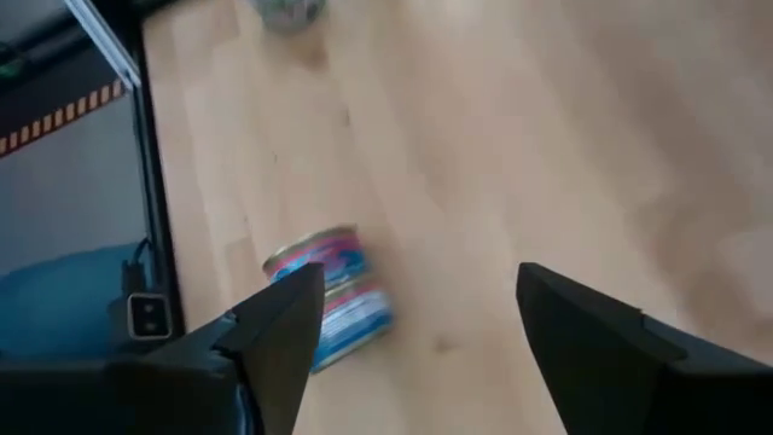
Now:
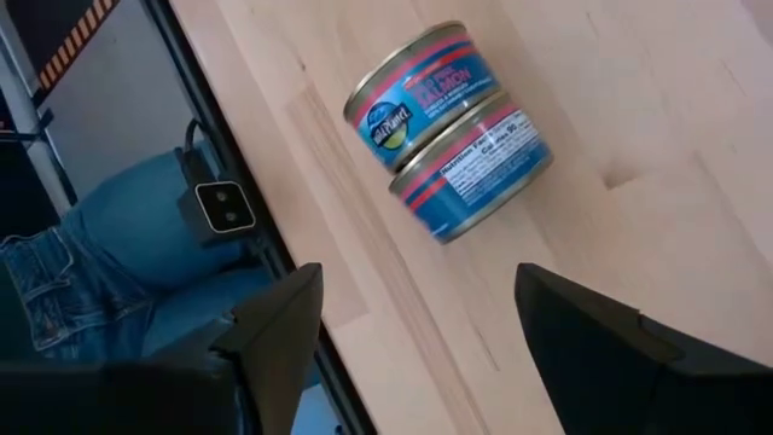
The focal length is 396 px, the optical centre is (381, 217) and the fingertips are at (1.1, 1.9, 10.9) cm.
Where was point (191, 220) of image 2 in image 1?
[115, 323]
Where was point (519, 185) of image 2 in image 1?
[367, 339]
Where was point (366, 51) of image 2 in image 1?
[293, 226]
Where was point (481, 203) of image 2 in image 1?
[338, 347]
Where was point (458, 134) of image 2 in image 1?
[333, 298]
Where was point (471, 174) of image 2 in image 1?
[335, 325]
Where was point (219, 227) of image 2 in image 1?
[138, 333]
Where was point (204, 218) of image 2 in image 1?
[127, 323]
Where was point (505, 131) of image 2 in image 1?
[363, 301]
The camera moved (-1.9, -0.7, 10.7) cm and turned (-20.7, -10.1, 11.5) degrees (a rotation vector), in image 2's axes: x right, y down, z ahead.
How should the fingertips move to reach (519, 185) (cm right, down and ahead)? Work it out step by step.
Same point in image 1: (367, 339)
Lens distortion: small
With the camera's turn undone = (367, 339) rotated by (20.7, 10.1, -11.5) degrees = (446, 187)
Shift in x = 446 - 519 = -73 px
Pixels from centre = 446 - 381 = 65 px
Depth = (focal length * move right - pixels from centre * move ahead) / shift = (396 * (-1.9) - 65 * 10.7) / (-73) = (-752.4 - 695.5) / (-73) = -1447.9 / (-73) = 19.8 cm
Right of the camera = (x - centre x) * depth / focal length = (519 - 381) * 19.8 / 396 = 6.9 cm
Down from the camera = (y - centre y) * depth / focal length = (185 - 217) * 19.8 / 396 = -1.6 cm
Offset = (right, down, depth) - fingertips = (6.9, -1.6, 19.8) - (1.1, 1.9, 10.9) = (5.8, -3.5, 8.9) cm
If I closed now, would that point be between the fingertips? no
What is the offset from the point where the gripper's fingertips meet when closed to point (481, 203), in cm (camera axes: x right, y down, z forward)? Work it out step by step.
Same point in image 1: (338, 347)
Lens distortion: small
With the camera's turn undone = (338, 347) rotated by (20.7, 10.1, -11.5) degrees = (420, 199)
Shift in x = 420 - 481 = -61 px
Pixels from centre = 420 - 381 = 39 px
Depth = (focal length * move right - pixels from centre * move ahead) / shift = (396 * (-1.9) - 39 * 10.7) / (-61) = (-752.4 - 417.3) / (-61) = -1169.7 / (-61) = 19.2 cm
Right of the camera = (x - centre x) * depth / focal length = (481 - 381) * 19.2 / 396 = 4.8 cm
Down from the camera = (y - centre y) * depth / focal length = (203 - 217) * 19.2 / 396 = -0.7 cm
Offset = (right, down, depth) - fingertips = (4.8, -0.7, 19.2) - (1.1, 1.9, 10.9) = (3.7, -2.6, 8.3) cm
If I closed now, would that point be between the fingertips? no
